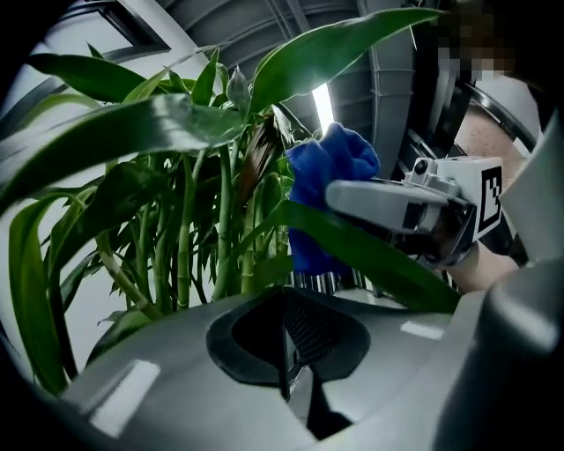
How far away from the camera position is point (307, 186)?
0.110m

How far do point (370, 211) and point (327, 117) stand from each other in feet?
6.649

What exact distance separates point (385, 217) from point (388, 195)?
0.054 feet

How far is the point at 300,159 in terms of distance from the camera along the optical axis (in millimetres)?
107

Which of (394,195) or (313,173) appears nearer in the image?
(394,195)

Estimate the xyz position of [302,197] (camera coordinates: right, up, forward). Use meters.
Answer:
(0.019, 0.022, 0.114)

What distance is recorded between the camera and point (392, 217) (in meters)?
0.080

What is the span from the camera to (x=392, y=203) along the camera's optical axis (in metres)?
0.077

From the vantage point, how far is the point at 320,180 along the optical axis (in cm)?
10.4

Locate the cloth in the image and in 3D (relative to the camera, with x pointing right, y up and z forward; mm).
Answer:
(328, 172), at (37, 41, 98)

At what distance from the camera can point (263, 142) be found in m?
0.155

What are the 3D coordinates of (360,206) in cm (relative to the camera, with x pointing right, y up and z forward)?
(5.9, 1.2, 8.9)

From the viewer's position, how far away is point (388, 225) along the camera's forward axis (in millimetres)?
83

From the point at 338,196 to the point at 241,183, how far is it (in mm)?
110

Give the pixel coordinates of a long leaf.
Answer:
[378, 260]

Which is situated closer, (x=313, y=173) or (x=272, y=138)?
(x=313, y=173)

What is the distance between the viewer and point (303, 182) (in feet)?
0.362

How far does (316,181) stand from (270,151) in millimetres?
89

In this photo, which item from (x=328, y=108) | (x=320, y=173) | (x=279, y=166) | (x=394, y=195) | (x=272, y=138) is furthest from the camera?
(x=328, y=108)
